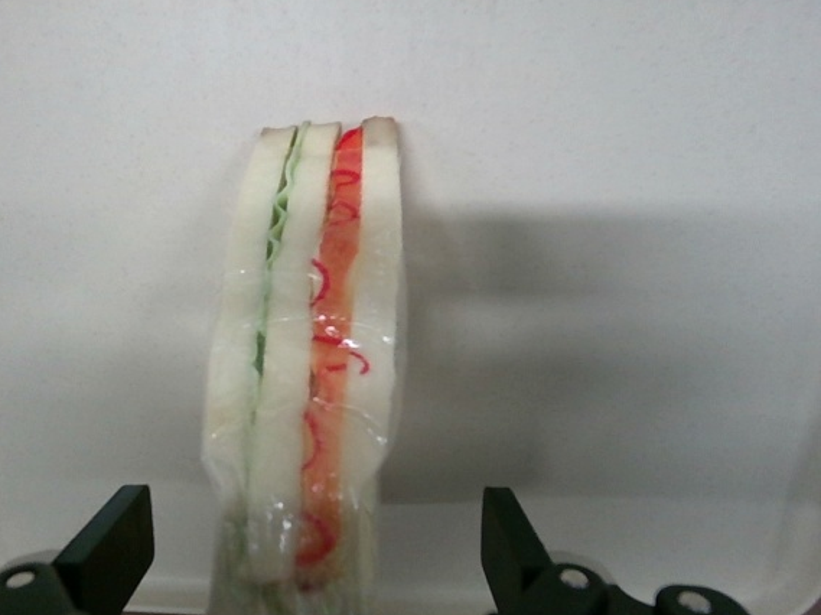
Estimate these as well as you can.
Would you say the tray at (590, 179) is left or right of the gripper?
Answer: right
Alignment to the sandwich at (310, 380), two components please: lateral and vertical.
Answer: left: 0.001 m, up: 0.039 m
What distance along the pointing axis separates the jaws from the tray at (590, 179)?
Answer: roughly 0.041 m
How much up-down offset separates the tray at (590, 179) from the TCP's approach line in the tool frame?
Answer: up: 0.093 m
